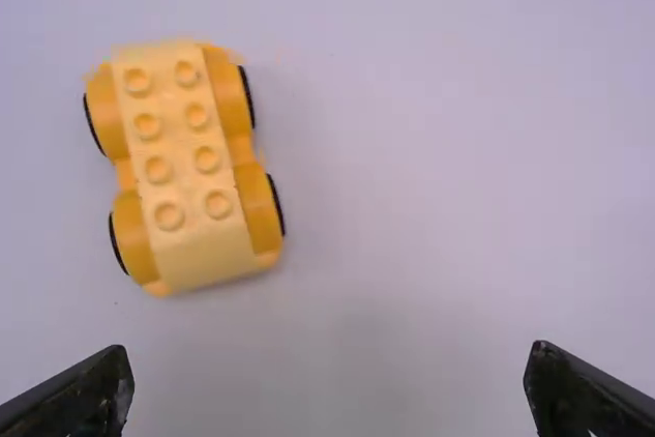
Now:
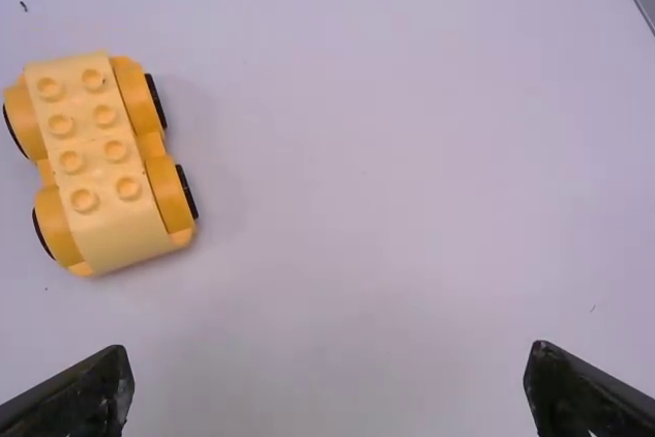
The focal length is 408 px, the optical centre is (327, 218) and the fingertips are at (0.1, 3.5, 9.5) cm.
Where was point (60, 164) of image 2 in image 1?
[144, 171]
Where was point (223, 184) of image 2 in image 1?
[311, 195]
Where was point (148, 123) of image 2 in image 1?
[238, 124]
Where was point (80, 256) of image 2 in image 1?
[157, 274]
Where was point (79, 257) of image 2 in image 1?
[156, 275]
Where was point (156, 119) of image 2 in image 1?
[248, 120]
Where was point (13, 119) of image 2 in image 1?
[94, 112]
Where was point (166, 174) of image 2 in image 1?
[256, 185]
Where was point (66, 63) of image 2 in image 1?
[157, 52]
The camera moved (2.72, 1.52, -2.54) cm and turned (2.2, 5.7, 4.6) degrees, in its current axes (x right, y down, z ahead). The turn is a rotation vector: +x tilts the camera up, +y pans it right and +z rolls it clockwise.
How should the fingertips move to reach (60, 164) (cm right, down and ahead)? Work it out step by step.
Same point in image 1: (144, 171)
Lens distortion: small
With the camera's turn undone = (144, 171) rotated by (-2.2, -5.7, -4.6) degrees = (91, 202)
Parallax in y = 202 − 164 = 38 px
Pixels from centre = 202 − 218 = -16 px
Depth = (focal length × move down − pixels from centre × move ahead) ÷ parallax = (408 × 1.52 − (-16) × (-2.54)) ÷ 38 = (620.16 − 40.64) ÷ 38 = 579.52 ÷ 38 = 15.3 cm
Right of the camera ≈ -10.2 cm
Down from the camera ≈ -2.0 cm
Offset = (right, down, depth) − fingertips = (-10.2, -2.0, 15.3) − (0.1, 3.5, 9.5) = (-10.3, -5.5, 5.8) cm
Between the fingers? no
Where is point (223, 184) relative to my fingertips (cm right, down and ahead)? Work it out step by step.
Same point in image 1: (311, 195)
Lens distortion: small
With the camera's turn undone = (311, 195) rotated by (-2.2, -5.7, -4.6) degrees = (269, 214)
Parallax in x = 269 − 223 = 46 px
Pixels from centre = 269 − 327 = -58 px
Depth = (focal length × move right − pixels from centre × move ahead) ÷ parallax = (408 × 2.72 − (-58) × (-2.54)) ÷ 46 = (1109.76 − 147.32) ÷ 46 = 962.44 ÷ 46 = 20.9 cm
Right of the camera = (x − centre x) × depth ÷ focal length = (223 − 327) × 20.9 ÷ 408 = -5.3 cm
Down from the camera = (y − centre y) × depth ÷ focal length = (184 − 218) × 20.9 ÷ 408 = -1.7 cm
Offset = (right, down, depth) − fingertips = (-5.3, -1.7, 20.9) − (0.1, 3.5, 9.5) = (-5.4, -5.2, 11.4) cm
Between the fingers? no
